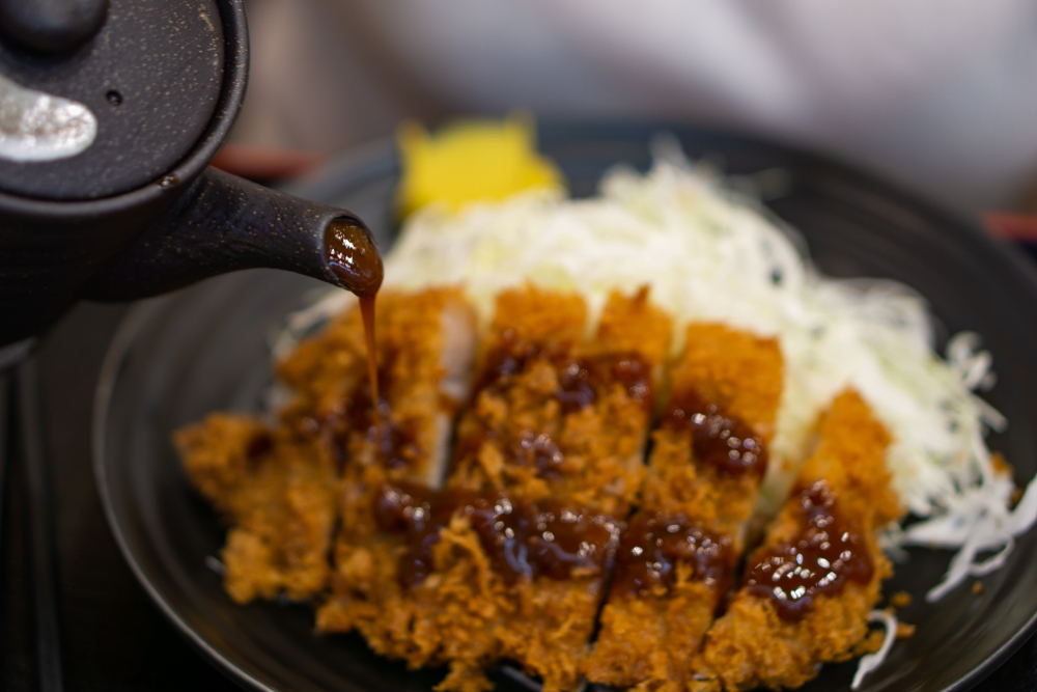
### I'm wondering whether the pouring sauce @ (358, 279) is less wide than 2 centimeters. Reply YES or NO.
YES.

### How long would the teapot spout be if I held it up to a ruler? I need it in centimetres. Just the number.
5.6

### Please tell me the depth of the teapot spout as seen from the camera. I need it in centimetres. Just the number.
21.4

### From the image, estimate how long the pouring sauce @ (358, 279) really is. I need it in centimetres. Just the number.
4.1

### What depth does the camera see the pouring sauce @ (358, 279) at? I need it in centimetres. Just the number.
22.3

